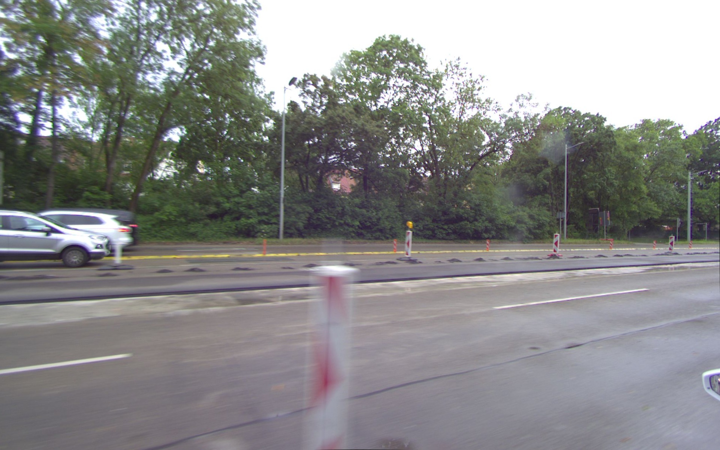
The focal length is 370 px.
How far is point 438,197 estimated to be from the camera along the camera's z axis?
106 feet

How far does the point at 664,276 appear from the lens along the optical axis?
1223cm

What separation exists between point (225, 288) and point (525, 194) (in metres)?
48.7

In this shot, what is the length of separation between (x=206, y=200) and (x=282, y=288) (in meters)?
19.0

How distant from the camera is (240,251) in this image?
52.3 feet

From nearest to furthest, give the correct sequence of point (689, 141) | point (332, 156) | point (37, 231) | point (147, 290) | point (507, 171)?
point (147, 290)
point (37, 231)
point (332, 156)
point (507, 171)
point (689, 141)

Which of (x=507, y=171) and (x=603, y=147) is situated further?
(x=507, y=171)

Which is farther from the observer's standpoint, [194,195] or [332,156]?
[332,156]

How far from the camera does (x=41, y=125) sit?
770 inches

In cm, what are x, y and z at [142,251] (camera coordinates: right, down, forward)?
(-927, 96, 1557)

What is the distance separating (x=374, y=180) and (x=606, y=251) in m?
19.3

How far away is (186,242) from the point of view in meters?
20.3

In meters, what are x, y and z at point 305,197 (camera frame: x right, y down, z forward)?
(-4.07, -2.07, 26.30)

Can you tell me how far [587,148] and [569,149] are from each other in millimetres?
1801

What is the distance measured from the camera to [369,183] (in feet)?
119

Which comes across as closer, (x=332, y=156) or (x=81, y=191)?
(x=81, y=191)

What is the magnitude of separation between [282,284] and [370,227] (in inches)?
791

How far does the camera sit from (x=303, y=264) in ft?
40.9

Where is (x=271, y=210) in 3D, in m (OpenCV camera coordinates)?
(-6.05, -1.12, 24.48)

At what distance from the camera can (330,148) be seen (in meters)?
27.0

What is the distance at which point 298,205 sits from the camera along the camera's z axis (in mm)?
25218

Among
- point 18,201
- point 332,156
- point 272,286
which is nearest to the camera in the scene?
point 272,286

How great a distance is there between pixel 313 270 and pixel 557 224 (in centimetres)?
4002
